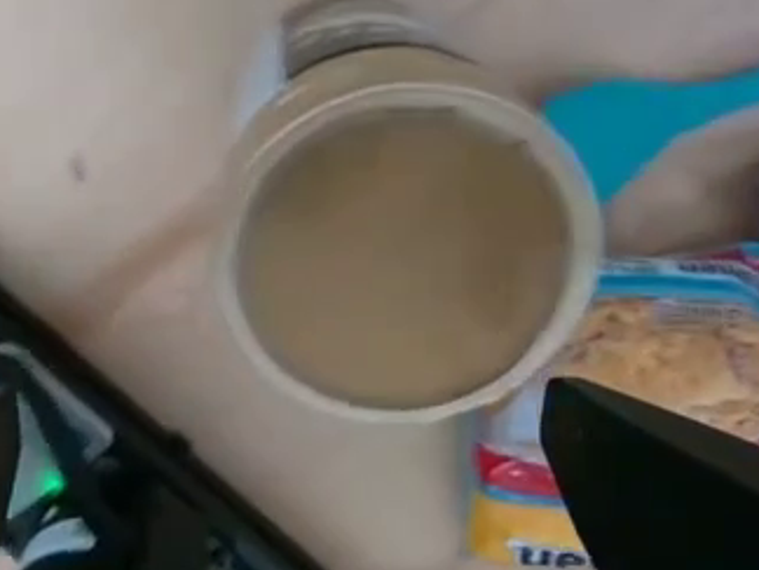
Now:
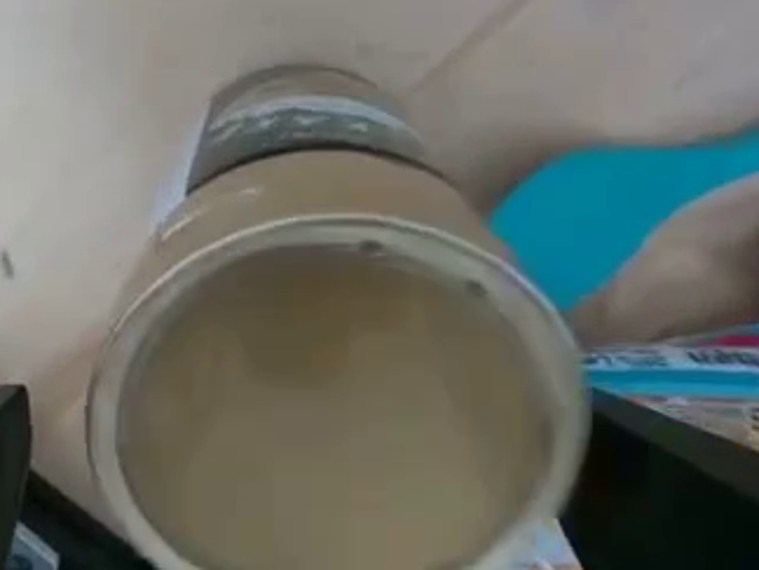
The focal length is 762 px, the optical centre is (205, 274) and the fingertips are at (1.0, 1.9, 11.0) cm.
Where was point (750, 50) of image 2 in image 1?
[749, 1]
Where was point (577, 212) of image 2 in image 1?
[592, 136]
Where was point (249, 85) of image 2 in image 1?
[317, 7]
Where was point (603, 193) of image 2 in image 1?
[617, 118]
